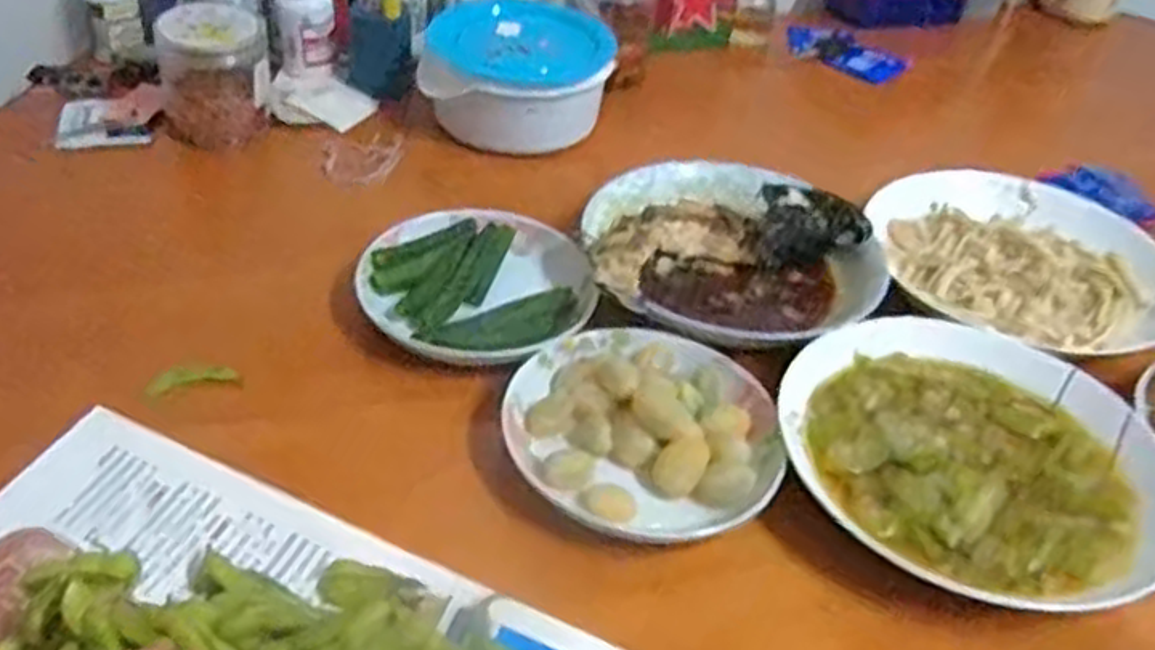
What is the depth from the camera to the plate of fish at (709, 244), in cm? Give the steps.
Edge pixels: (581, 210), (886, 293)
True span parallel to the image plane ≈ 21.6 cm
Apparent span = √((886 - 581)² + (293 - 210)²) = 316 px
Focal length ≈ 990 px
Distance = focal length · true span / apparent span = 990 · 21.6 / 316 = 67.7 cm
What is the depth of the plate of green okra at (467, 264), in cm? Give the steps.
Edge pixels: (353, 288), (596, 288)
True span parallel to the image plane ≈ 16.1 cm
Apparent span = 596 - 353 = 243 px
Distance = focal length · true span / apparent span = 990 · 16.1 / 243 = 65.6 cm
